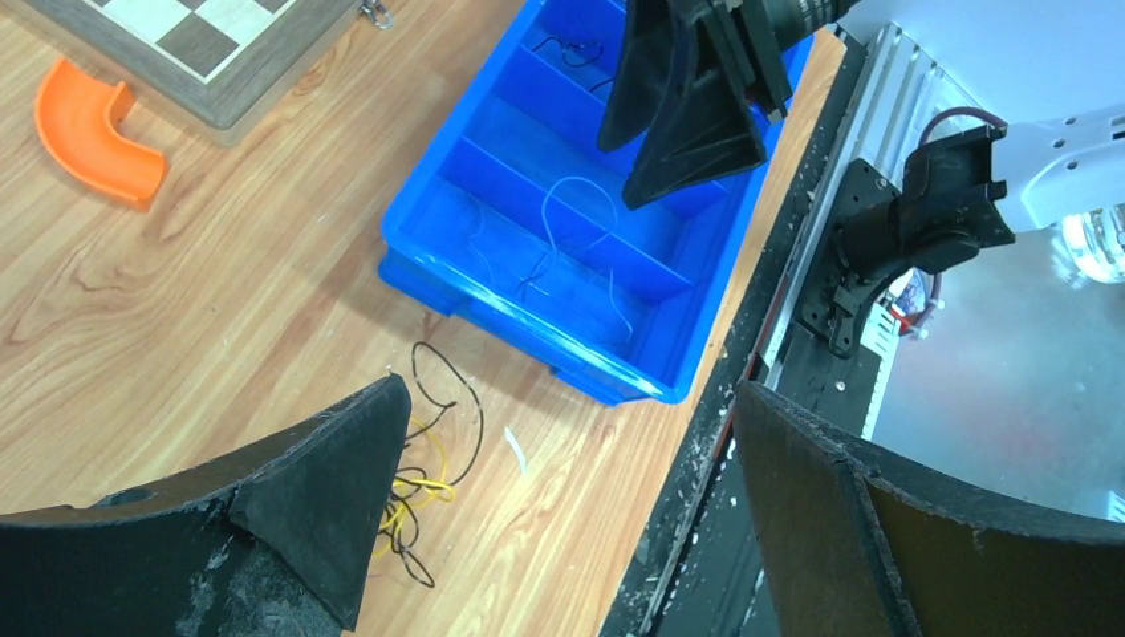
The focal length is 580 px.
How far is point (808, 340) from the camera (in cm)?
50.1
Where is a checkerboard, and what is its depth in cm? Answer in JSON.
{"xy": [197, 32], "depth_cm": 33.5}
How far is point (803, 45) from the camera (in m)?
0.453
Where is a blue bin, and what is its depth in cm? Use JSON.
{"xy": [584, 278], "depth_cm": 42.5}
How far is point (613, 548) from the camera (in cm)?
39.6
